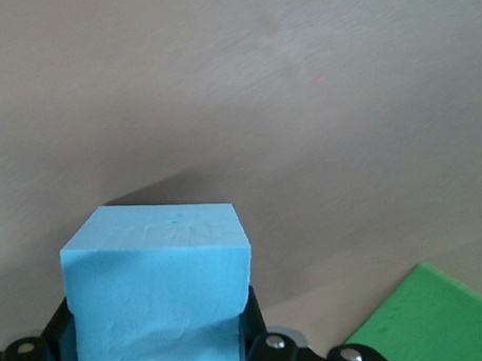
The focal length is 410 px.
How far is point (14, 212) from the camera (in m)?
0.189
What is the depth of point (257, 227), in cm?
19.0
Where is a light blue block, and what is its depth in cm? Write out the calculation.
Position in the image: (158, 275)
Edge pixels: (68, 305), (244, 305)
Apparent size = 244 - 68 = 176 px
Real size ≈ 5.7 cm
Distance = focal length · real size / apparent size = 410 · 5.7 / 176 = 13.3 cm
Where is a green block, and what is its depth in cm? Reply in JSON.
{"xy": [450, 339], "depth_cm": 15.4}
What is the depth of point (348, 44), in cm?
18.0
